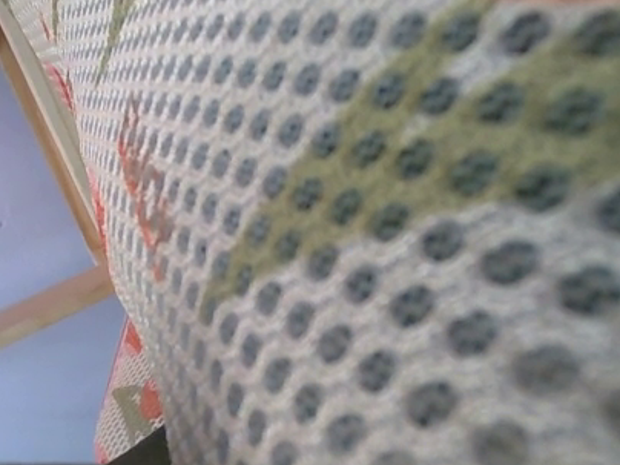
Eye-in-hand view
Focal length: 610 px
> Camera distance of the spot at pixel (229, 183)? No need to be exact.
That's 7cm.
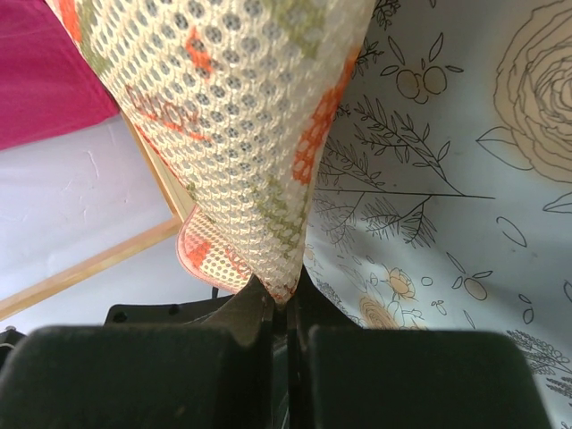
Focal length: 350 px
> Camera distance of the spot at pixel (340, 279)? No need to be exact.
That's 24cm.
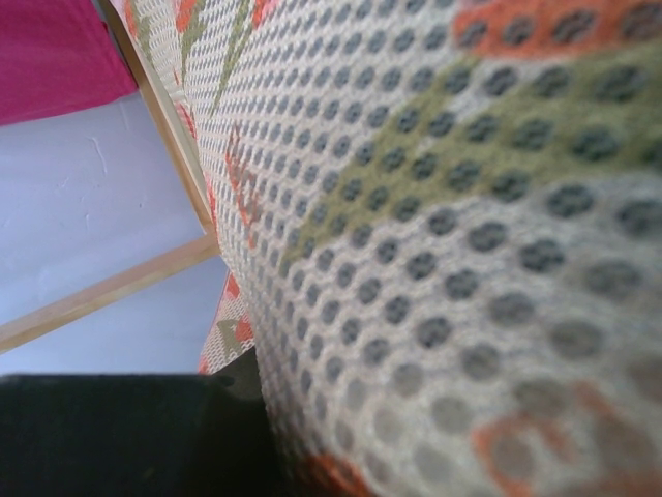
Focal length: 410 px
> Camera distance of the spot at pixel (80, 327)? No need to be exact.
That's 69cm.
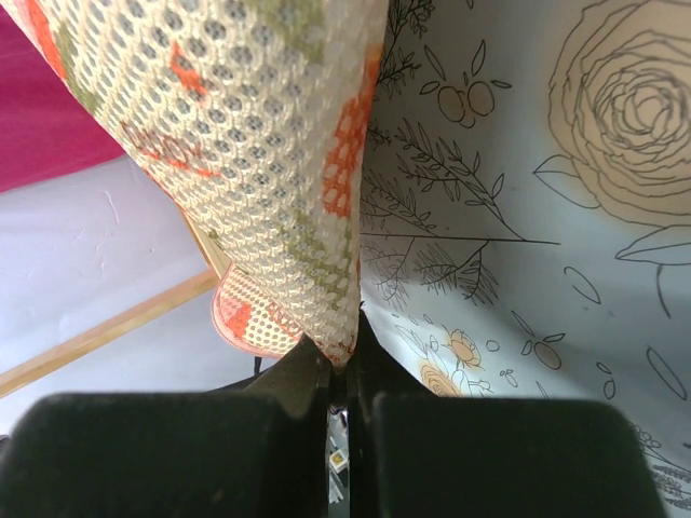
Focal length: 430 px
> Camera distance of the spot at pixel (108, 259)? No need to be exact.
That's 72cm.
